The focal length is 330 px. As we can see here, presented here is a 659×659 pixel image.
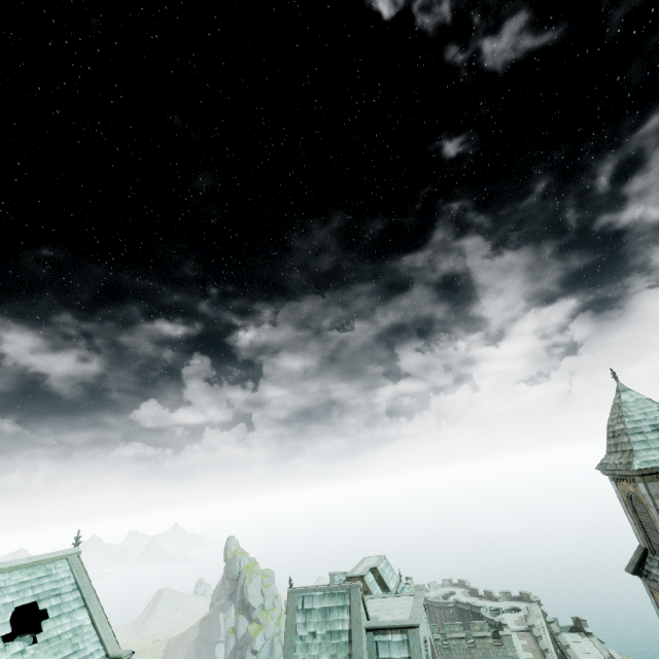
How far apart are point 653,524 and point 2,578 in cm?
3918

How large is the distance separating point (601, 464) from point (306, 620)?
946 inches

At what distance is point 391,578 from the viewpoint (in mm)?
44750

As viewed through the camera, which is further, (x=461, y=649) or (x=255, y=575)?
(x=255, y=575)

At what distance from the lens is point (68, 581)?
21.8 meters

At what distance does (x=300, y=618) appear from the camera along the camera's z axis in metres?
23.1

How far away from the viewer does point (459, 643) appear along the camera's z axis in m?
37.4

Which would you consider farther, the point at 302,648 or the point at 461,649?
the point at 461,649

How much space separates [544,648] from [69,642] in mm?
52710

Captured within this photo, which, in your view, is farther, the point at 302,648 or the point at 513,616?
the point at 513,616

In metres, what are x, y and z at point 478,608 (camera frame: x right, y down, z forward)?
(27.46, 51.41, 60.81)

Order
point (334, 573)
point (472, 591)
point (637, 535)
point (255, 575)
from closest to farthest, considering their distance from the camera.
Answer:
point (637, 535)
point (334, 573)
point (472, 591)
point (255, 575)

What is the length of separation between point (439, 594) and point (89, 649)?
7297 centimetres

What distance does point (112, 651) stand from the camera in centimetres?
1984

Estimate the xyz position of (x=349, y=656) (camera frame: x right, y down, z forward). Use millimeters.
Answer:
(1266, 20619, 20781)

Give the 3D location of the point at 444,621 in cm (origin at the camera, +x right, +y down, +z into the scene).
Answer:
(2254, 5731, 6469)

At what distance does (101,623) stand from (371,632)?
56.9 feet

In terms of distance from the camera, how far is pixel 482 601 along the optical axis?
206ft

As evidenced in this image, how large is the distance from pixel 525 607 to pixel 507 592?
847cm

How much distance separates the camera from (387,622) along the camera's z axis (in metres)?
22.3

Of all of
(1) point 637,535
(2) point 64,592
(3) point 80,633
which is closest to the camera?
(3) point 80,633

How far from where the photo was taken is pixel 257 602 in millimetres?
74812

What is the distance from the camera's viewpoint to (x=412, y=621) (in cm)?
2184
